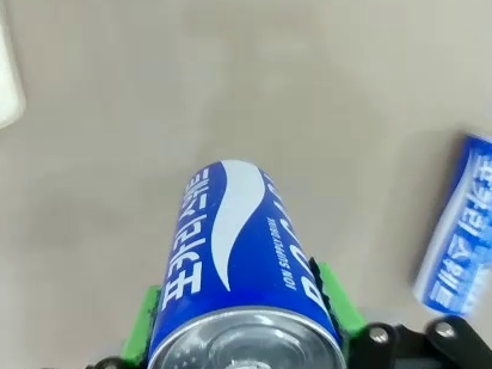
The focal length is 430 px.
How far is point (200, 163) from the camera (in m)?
0.293
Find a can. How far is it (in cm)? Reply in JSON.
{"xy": [246, 358], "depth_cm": 10.3}
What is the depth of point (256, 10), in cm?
26.2
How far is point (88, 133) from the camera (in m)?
0.285
